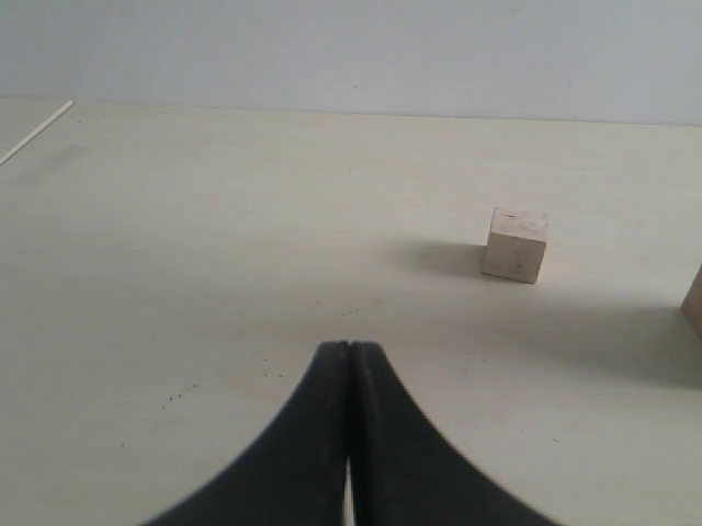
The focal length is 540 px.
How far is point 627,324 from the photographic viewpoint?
0.376 m

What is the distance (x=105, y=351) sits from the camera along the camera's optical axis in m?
0.349

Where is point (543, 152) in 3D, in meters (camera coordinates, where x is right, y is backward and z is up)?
(0.211, -0.589, 0.093)

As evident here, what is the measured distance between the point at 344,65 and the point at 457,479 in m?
0.614

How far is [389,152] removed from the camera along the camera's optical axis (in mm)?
584

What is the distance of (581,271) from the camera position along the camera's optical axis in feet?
1.390

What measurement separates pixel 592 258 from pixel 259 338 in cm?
27.2

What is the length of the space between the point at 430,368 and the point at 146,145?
0.408 metres

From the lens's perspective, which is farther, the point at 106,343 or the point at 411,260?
the point at 411,260

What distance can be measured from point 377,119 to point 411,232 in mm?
238

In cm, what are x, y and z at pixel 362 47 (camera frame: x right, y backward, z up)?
(1.6, -62.4, 22.0)

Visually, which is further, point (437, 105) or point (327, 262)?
point (437, 105)

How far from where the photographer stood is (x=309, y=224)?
469mm

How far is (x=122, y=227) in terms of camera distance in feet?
1.514

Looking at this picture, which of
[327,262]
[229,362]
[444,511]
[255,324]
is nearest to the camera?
[444,511]

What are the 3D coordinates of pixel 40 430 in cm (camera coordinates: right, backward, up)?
(-17.1, -30.2, -10.6)

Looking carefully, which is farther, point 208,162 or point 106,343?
point 208,162

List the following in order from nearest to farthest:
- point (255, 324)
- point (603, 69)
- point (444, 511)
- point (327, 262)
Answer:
1. point (444, 511)
2. point (255, 324)
3. point (327, 262)
4. point (603, 69)

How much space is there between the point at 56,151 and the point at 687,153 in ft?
2.212

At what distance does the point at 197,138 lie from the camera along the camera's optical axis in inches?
23.74

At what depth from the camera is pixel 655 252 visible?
444mm

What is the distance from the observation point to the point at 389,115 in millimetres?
663

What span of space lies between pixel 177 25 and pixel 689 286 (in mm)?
573
